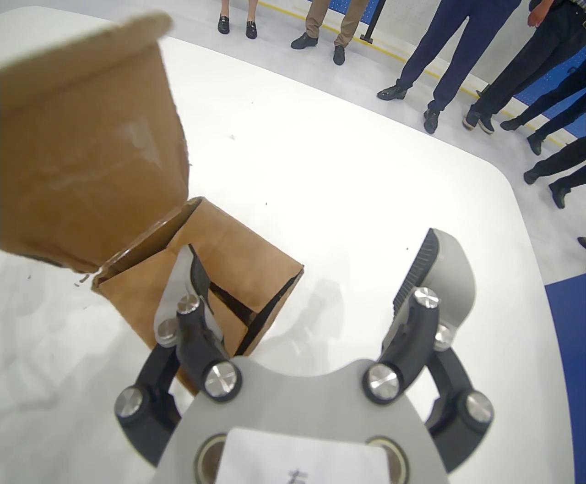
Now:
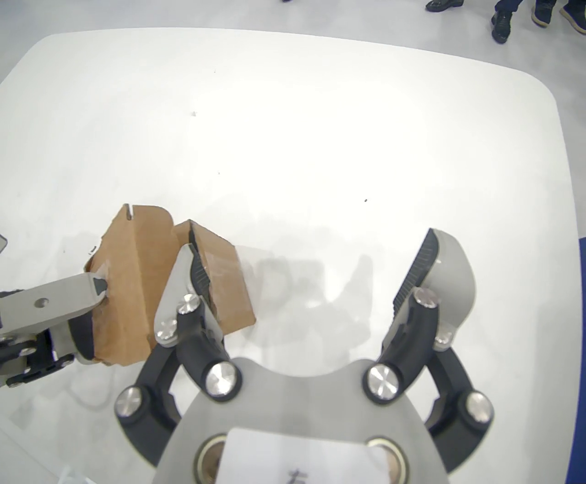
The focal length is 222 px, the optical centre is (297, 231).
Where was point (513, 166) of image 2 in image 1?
[498, 233]
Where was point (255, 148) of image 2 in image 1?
[301, 184]
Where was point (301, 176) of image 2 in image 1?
[348, 220]
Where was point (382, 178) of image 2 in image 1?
[415, 231]
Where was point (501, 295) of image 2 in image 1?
[513, 337]
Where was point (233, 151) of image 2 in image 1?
[278, 184]
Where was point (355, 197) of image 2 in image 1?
[398, 245]
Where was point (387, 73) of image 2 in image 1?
[403, 144]
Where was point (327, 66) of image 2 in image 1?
[356, 126]
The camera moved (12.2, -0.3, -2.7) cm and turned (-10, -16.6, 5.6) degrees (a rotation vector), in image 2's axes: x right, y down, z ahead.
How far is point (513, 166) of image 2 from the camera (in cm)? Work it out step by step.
Same point in image 1: (498, 233)
Lens distortion: too large to triangulate
Estimated depth ≈ 23.7 cm
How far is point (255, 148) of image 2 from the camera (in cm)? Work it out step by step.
Same point in image 1: (301, 184)
Lens distortion: small
Without the rotation = (301, 184) rotated by (10, 16.6, -5.6) degrees = (362, 134)
Shift in x = 362 - 255 = 107 px
Pixels from centre = 362 - 297 = 65 px
Depth = (focal length * move right - pixels from centre * move ahead) / shift = (222 * 12.2 - 65 * (-2.7)) / 107 = (2708.4 - (-175.5)) / 107 = 2883.9 / 107 = 27.0 cm
